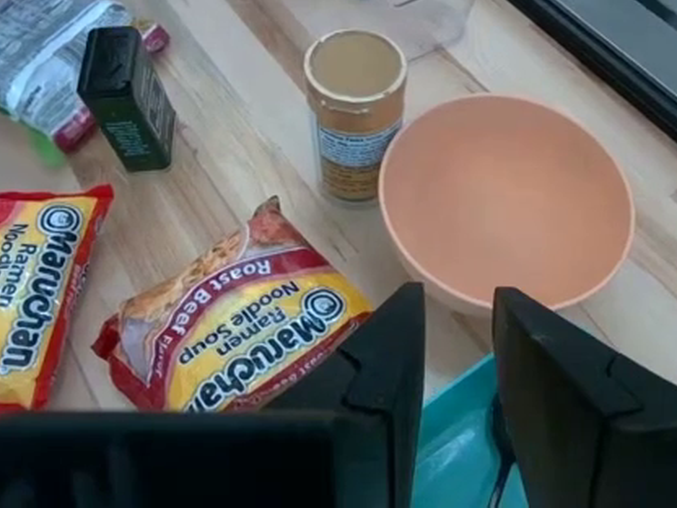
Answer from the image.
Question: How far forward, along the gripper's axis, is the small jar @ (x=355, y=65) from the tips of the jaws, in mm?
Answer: Approx. 221 mm

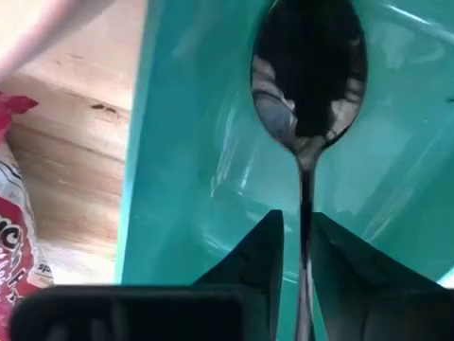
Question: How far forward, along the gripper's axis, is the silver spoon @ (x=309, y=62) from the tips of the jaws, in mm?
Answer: Approx. 6 mm

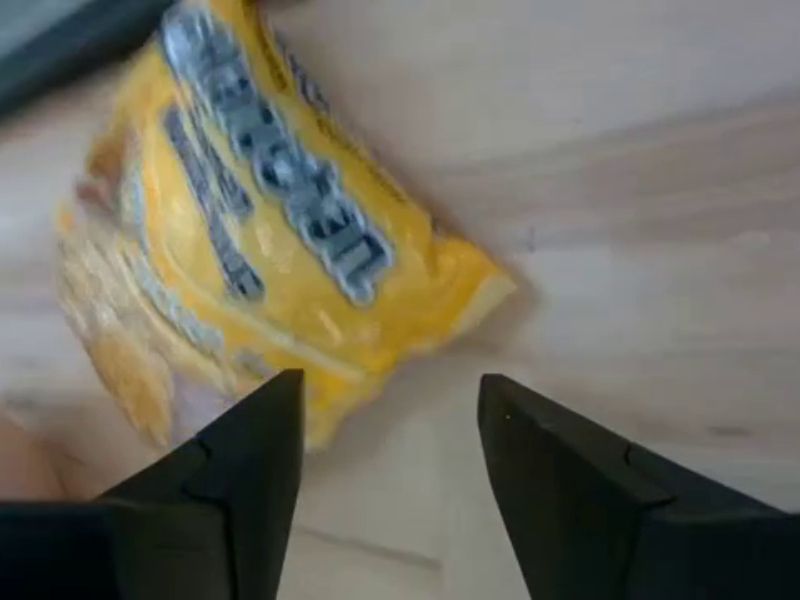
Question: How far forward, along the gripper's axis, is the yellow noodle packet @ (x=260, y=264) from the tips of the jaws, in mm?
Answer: Approx. 24 mm

